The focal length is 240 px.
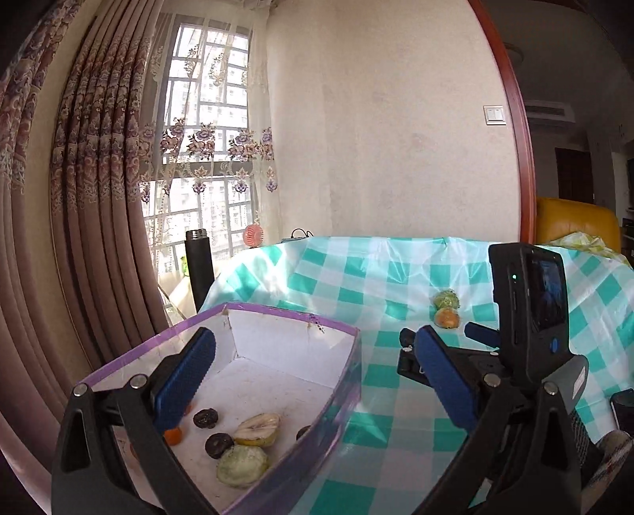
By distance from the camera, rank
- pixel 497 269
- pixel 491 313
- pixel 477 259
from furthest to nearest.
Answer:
pixel 477 259, pixel 491 313, pixel 497 269

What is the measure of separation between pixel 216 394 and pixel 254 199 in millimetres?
1256

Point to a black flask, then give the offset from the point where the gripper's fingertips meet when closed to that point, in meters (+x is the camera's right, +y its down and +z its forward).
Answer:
(200,269), offset (-0.273, -0.012, 0.403)

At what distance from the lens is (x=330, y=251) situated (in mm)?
664

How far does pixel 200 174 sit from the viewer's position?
101.6 centimetres

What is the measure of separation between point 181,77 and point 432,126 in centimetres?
115.5

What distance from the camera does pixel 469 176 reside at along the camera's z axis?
798 millimetres

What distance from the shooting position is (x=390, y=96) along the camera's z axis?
92.9 cm

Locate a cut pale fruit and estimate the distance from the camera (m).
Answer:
(258, 426), 0.236 m

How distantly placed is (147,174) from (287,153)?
684 millimetres

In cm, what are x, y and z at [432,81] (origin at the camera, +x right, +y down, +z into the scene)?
(51.3, -79.1, 76.9)

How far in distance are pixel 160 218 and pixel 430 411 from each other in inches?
42.57

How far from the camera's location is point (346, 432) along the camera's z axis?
25.1 cm

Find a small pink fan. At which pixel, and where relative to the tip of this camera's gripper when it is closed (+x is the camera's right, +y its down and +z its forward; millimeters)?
[252,236], offset (-250, -129, 802)

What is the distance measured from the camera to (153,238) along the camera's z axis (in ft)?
2.820

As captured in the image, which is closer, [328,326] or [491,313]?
[328,326]

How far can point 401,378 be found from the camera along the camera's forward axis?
33.8cm

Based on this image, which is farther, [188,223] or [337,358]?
[188,223]

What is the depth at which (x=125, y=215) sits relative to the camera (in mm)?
597

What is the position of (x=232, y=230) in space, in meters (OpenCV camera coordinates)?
(-0.500, -0.178, 1.402)
